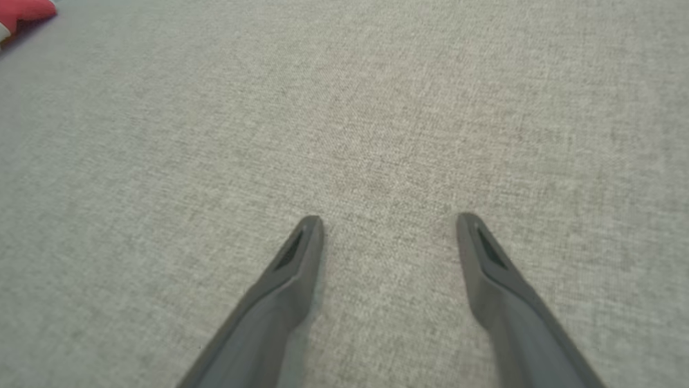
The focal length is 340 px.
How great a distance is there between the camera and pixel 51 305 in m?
0.119

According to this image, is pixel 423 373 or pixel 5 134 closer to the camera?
pixel 423 373

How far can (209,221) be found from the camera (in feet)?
0.393

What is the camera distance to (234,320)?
0.241 ft

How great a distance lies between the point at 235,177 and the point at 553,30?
14.5 cm

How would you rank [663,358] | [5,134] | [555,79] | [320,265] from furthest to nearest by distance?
[5,134] → [555,79] → [320,265] → [663,358]

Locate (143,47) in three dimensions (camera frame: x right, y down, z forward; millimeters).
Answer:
(-124, -91, 222)

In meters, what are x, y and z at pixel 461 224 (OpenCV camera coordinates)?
(0.032, 0.008, 0.091)

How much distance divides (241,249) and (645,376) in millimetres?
107

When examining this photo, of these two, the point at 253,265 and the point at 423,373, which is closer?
the point at 423,373

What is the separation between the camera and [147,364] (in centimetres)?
9.7

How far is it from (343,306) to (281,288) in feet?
0.062

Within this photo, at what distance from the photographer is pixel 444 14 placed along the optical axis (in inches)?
6.52

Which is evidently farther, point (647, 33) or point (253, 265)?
point (647, 33)

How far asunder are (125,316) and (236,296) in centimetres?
3.7

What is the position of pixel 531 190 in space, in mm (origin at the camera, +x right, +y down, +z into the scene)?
(55, -1, 96)

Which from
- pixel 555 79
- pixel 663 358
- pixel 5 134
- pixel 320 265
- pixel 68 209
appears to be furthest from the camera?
pixel 5 134

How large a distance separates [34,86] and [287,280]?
0.819 ft

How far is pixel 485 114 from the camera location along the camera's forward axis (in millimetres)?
118

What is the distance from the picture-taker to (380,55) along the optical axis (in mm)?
153

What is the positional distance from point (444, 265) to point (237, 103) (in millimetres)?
114

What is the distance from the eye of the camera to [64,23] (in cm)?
30.6

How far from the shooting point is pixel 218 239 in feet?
0.376
